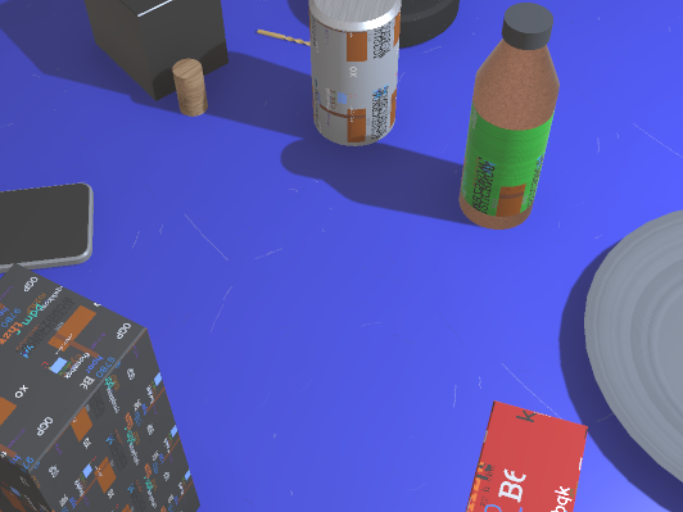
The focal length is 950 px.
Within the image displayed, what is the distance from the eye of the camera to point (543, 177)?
727mm

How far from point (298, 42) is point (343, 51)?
0.541 feet

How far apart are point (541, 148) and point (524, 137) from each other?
0.024m

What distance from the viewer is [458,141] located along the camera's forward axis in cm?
75.1

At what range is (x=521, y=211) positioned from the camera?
26.98 inches

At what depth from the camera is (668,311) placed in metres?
0.646

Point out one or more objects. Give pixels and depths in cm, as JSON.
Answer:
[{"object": "box", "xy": [58, 435], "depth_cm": 38.5}]

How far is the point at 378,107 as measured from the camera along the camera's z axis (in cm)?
71.7

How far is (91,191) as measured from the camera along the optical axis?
0.712m

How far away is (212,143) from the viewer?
29.60 inches

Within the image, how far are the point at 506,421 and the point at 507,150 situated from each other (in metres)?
0.276

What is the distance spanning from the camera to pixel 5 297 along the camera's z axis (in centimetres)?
42.6

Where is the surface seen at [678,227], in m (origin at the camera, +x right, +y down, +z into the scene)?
(0.239, -0.020, 0.672)

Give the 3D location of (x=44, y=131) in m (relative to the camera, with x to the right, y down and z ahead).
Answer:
(-0.239, -0.100, 0.761)
